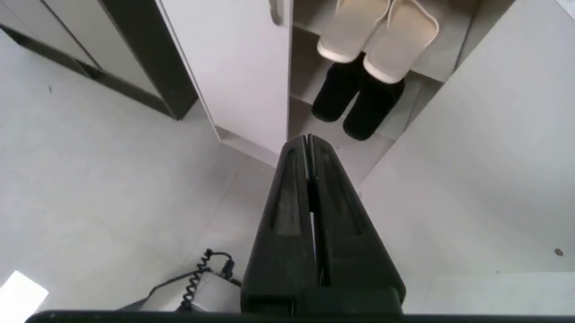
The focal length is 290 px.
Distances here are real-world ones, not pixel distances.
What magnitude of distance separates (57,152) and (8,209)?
0.796 ft

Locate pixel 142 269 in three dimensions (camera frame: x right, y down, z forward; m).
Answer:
(-0.466, 0.356, 0.939)

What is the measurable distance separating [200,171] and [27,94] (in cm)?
81.8

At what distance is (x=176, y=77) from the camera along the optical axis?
3.393ft

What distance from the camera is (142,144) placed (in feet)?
3.601

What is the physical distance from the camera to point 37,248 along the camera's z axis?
95.3cm

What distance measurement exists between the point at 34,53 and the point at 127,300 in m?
1.117

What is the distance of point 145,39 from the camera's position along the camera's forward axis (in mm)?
841

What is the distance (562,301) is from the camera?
0.845 metres

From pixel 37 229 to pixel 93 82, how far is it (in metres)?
0.597

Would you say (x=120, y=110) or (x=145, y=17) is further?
(x=120, y=110)

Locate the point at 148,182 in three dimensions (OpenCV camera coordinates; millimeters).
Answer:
(-493, 81, 1042)

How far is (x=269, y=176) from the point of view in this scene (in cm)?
102.9

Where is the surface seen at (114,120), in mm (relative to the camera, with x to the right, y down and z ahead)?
(-671, -154, 1134)

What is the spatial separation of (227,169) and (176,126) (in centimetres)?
27.5

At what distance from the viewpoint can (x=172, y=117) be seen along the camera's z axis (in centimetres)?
112.6

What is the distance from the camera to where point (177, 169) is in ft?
3.465

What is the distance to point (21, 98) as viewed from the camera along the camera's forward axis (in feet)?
3.837

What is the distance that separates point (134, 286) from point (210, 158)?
484 millimetres
